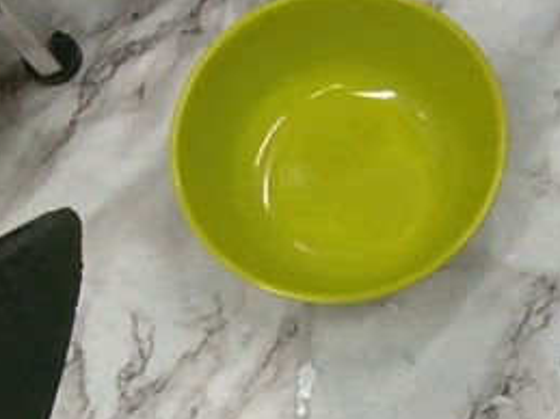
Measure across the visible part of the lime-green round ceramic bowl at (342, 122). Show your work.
Real span ≈ 11.2 cm
Edges: (174, 144), (504, 144)
Span in pixels = 504 - 174 = 330 px
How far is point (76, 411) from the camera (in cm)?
31.0
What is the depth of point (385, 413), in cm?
30.0
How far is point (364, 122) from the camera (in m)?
0.33
